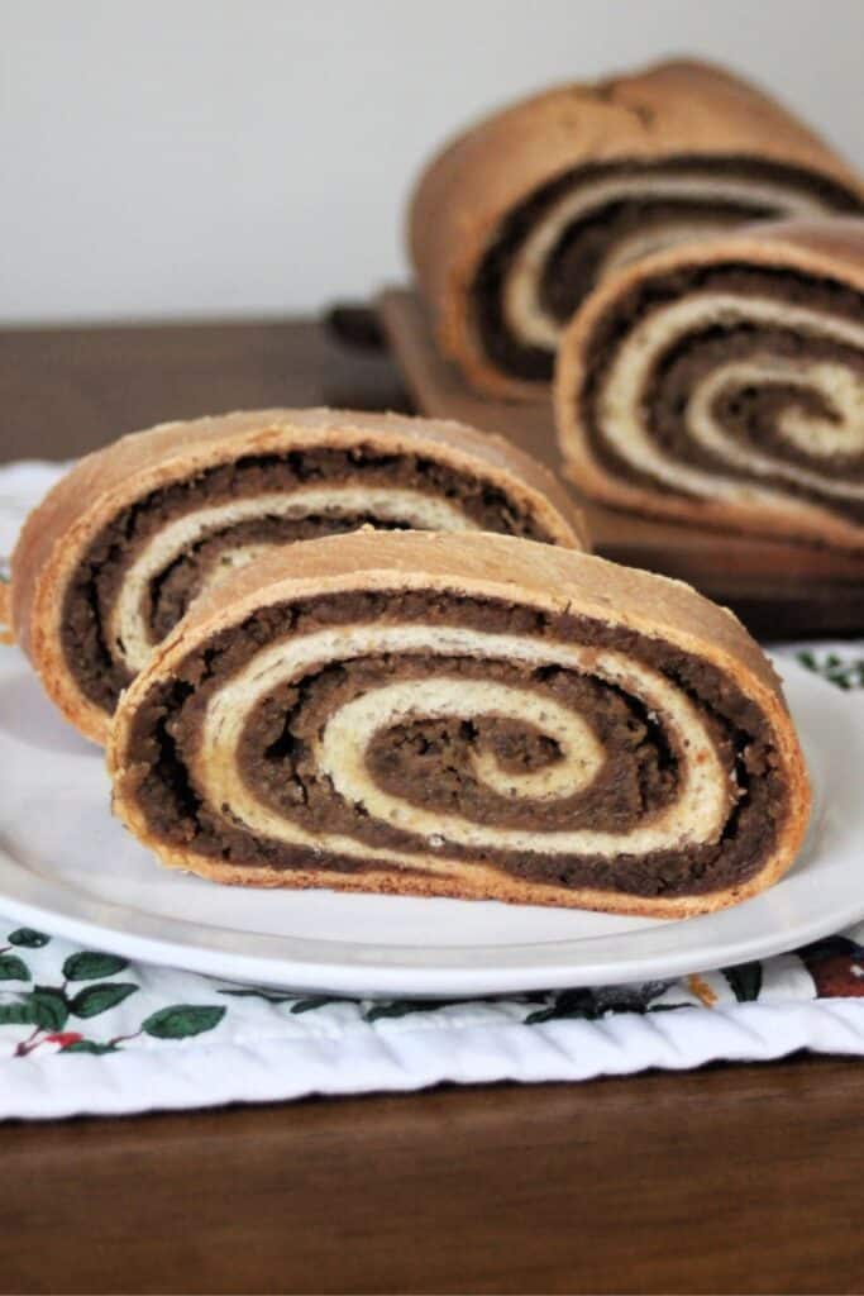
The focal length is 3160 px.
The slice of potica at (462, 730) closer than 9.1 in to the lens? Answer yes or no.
No.
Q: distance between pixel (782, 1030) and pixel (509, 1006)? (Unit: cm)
It comes to 4.2 cm.
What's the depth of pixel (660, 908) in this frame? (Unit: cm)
50.8 cm.
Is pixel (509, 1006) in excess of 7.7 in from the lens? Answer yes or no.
Yes.
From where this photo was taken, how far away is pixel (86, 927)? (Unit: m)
It's 0.478 m away.
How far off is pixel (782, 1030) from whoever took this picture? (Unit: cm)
About 48.0 cm from the camera.
